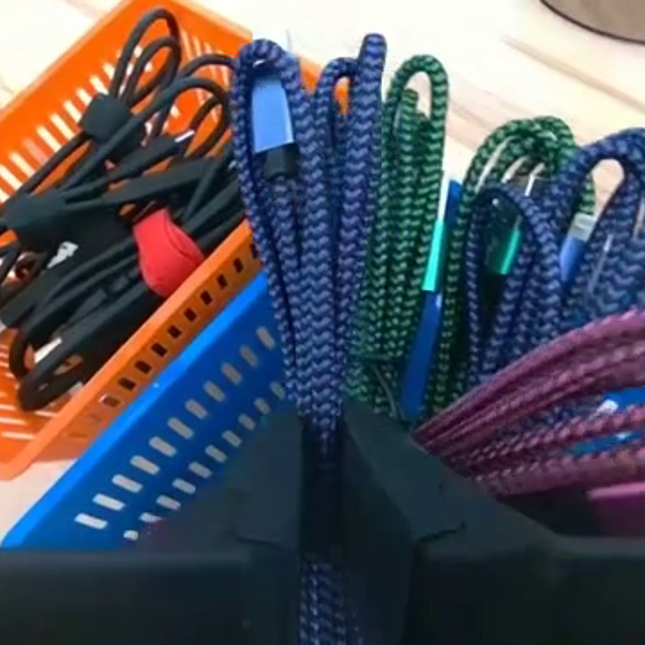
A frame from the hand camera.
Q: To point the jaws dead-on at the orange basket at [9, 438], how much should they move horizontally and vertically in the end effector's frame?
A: left by 0.084 metres / down by 0.034 metres
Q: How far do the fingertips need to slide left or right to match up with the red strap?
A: left by 0.039 metres
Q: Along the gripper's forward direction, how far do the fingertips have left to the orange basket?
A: approximately 0.050 metres
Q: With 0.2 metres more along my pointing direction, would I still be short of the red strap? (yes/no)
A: no
